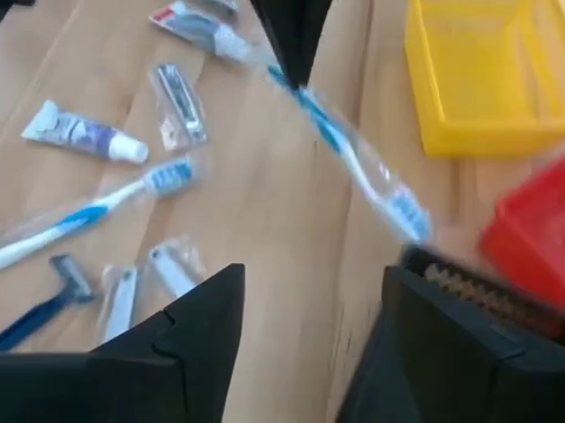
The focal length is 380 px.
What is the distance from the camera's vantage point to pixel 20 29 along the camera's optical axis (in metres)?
0.34

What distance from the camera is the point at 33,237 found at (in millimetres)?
255

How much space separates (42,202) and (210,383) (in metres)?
0.26

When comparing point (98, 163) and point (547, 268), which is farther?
point (98, 163)

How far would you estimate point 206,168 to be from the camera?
11.34 inches

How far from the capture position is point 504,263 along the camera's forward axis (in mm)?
248

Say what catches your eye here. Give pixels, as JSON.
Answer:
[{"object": "clear wrapper", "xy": [353, 159]}]

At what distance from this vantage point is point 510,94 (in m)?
0.31

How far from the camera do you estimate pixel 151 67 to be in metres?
0.33

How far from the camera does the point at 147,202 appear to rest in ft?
0.91

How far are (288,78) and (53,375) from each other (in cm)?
20.9

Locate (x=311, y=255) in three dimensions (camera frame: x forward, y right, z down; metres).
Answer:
(0.261, 0.020, 0.030)

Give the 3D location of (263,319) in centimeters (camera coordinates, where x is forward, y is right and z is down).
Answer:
(24.4, -1.2, 6.9)

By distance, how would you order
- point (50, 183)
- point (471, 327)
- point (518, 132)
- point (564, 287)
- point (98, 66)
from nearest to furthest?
point (471, 327), point (564, 287), point (518, 132), point (50, 183), point (98, 66)

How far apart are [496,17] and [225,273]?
35.1 cm

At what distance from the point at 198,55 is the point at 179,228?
0.528 ft

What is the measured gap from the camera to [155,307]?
0.25m

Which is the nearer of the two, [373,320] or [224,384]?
[224,384]
